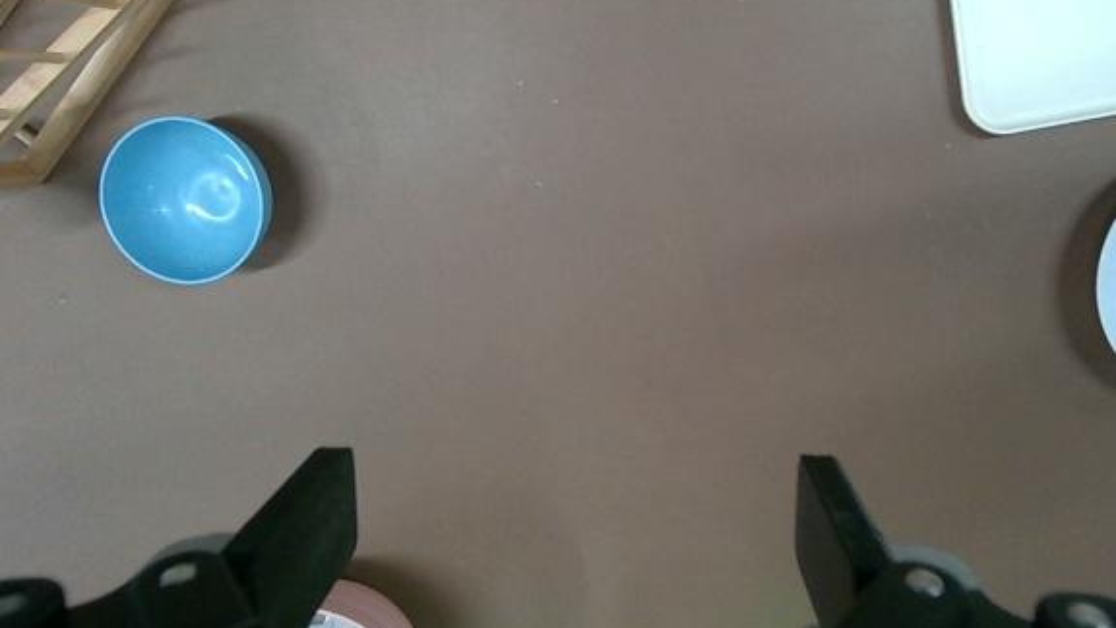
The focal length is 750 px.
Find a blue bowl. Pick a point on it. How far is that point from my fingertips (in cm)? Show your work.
Where the fingertips would meet: at (578, 496), depth ≈ 16.4 cm
Blue bowl: at (183, 185), depth ≈ 63.0 cm
Forward = object depth - fingertip depth = 63.0 - 16.4 = 46.6 cm
Right of the fingertips ≈ -36.4 cm
Down from the fingertips ≈ -8.5 cm
Total distance = √(forward² + right² + down²) = √(46.6² + (-36.4)² + (-8.5)²) = 59.7 cm
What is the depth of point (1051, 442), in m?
0.658
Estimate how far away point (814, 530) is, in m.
0.136
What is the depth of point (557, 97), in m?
0.629
